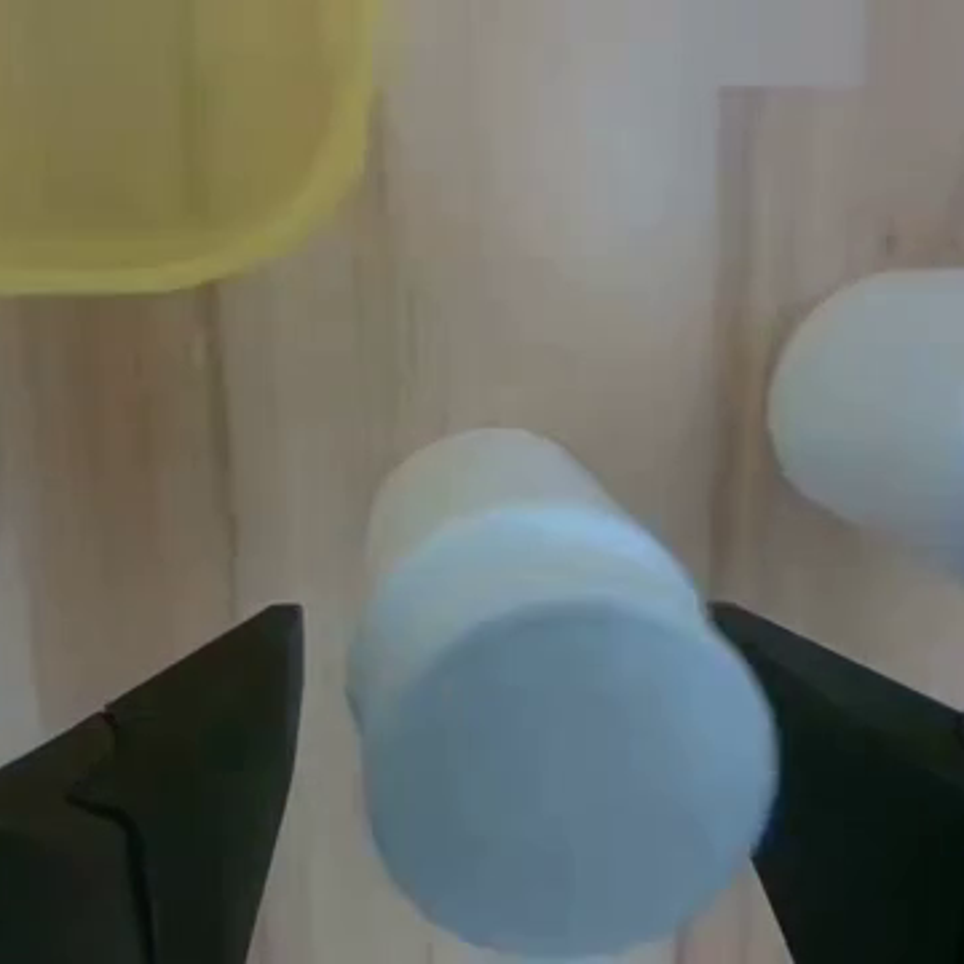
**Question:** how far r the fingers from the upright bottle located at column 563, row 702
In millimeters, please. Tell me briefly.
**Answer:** 35 mm away.

